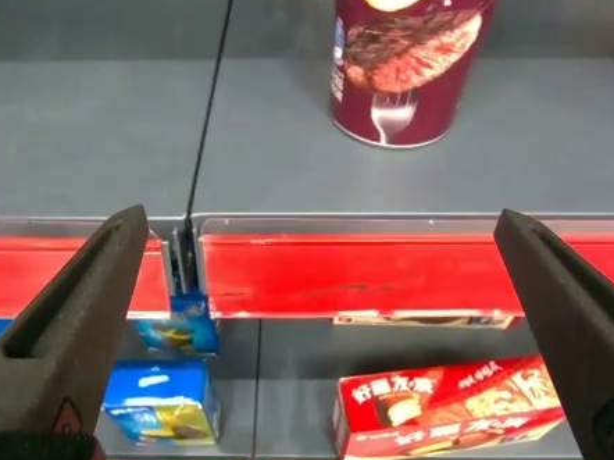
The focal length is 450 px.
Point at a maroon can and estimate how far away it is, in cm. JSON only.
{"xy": [410, 28], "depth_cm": 18.1}
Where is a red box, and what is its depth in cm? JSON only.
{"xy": [425, 412], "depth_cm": 43.7}
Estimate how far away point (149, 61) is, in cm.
28.0
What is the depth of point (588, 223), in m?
0.197
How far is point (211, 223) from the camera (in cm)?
19.3
